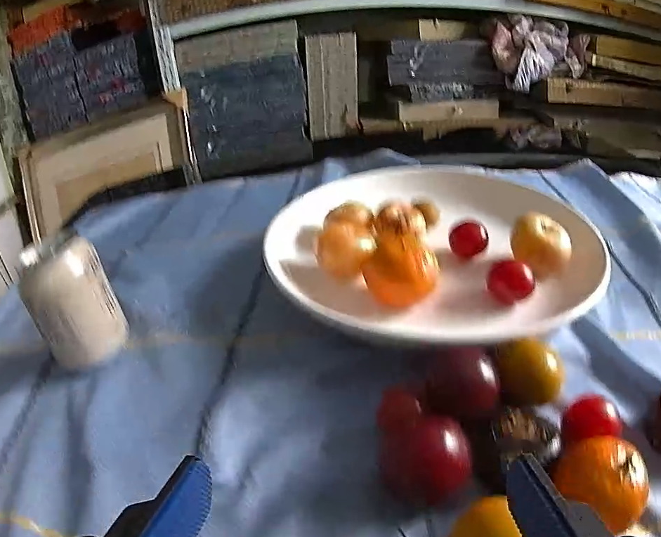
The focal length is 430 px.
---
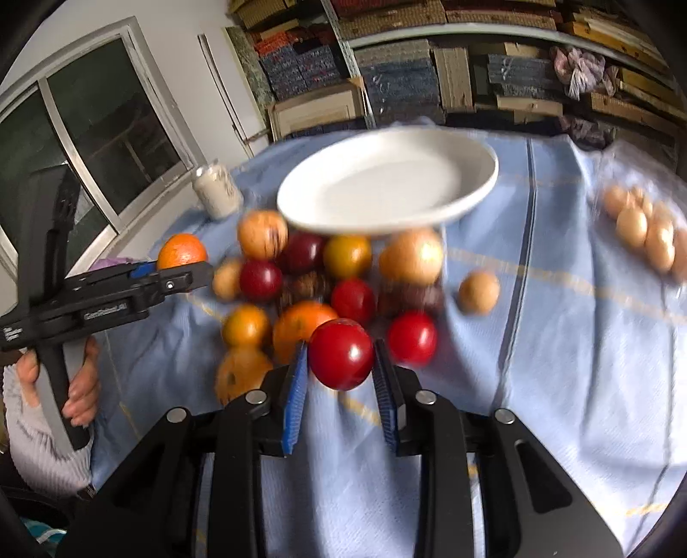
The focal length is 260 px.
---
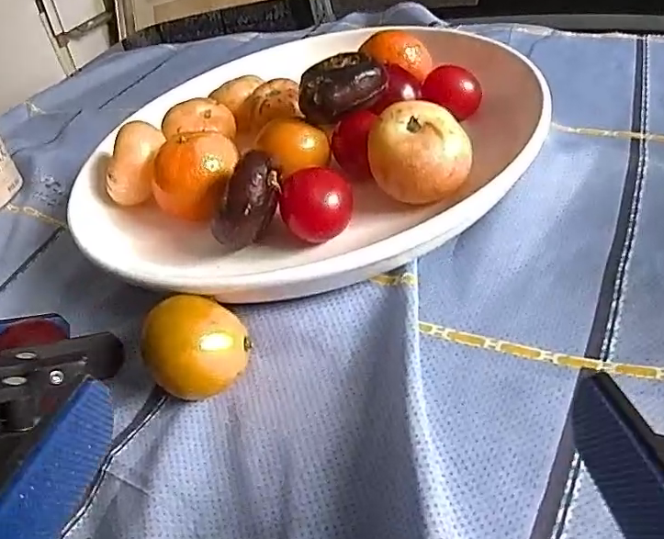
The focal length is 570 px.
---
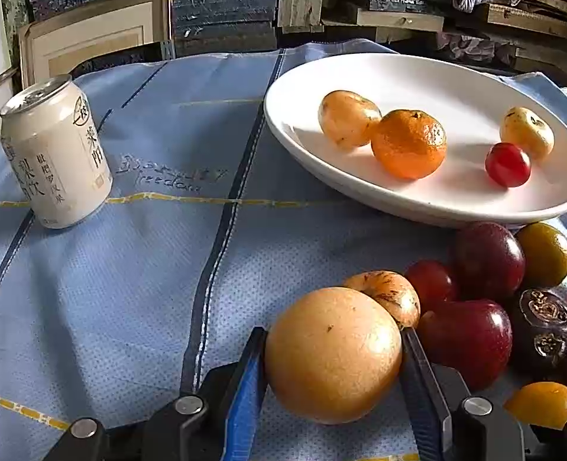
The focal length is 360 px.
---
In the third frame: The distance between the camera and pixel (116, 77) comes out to 565 mm.
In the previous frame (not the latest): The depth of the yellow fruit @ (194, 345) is 186 mm.
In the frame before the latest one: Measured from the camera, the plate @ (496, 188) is 199 mm away.
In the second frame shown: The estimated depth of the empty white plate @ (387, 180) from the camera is 307 mm.
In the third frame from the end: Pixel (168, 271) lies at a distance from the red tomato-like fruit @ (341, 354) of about 126 mm.
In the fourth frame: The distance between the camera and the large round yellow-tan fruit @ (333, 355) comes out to 95 mm.
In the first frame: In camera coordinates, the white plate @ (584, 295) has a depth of 241 mm.
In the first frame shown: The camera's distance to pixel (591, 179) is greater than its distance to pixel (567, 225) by 136 mm.
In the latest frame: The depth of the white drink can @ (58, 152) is 185 mm.
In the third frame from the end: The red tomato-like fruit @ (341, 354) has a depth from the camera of 105 mm.
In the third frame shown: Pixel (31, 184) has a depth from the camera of 392 mm.
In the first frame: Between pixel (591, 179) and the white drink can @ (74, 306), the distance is 546 mm.
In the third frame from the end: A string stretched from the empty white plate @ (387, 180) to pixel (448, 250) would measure 146 mm.
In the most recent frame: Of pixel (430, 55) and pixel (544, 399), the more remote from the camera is pixel (430, 55).
